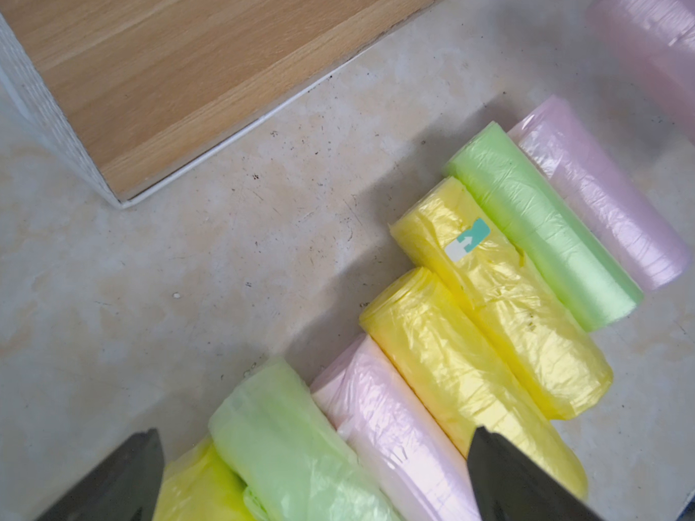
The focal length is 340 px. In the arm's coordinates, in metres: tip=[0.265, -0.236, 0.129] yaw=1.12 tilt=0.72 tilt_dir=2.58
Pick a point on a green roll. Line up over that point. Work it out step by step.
Green roll: pixel (282, 454)
Where the gripper would land: (292, 401)
Gap right in the image ≈ -0.004 m
Gap up in the image ≈ -0.020 m
Image right, in the arm's axes = (cos(yaw), sin(yaw)) = (cos(1.12), sin(1.12)) = (0.436, 0.900)
Image up, in the arm's axes = (-sin(yaw), cos(yaw)) = (-0.900, 0.436)
Move = gap right × image right + gap up × image up = -0.004 × (0.436, 0.900) + (-0.020) × (-0.900, 0.436) = (0.016, -0.012) m
Target = tip + move = (0.265, -0.236) + (0.016, -0.012) = (0.281, -0.248) m
Distance to move = √(0.016² + (-0.012)²) = 0.02000 m
Lined up to begin with (within 0.02 m)? 0.02000 ≥ 0.02, so no
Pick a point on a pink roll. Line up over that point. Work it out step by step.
Pink roll: pixel (396, 444)
Where the gripper would land: (292, 401)
Gap right in the image ≈ 0.053 m
Gap up in the image ≈ -0.021 m
Image right, in the arm's axes = (cos(yaw), sin(yaw)) = (cos(1.12), sin(1.12)) = (0.436, 0.900)
Image up, in the arm's axes = (-sin(yaw), cos(yaw)) = (-0.900, 0.436)
Move = gap right × image right + gap up × image up = 0.053 × (0.436, 0.900) + (-0.021) × (-0.900, 0.436) = (0.042, 0.039) m
Target = tip + move = (0.265, -0.236) + (0.042, 0.039) = (0.307, -0.197) m
Distance to move = √(0.042² + 0.039²) = 0.057 m
Lined up to begin with (within 0.02 m)? 0.057 ≥ 0.02, so no
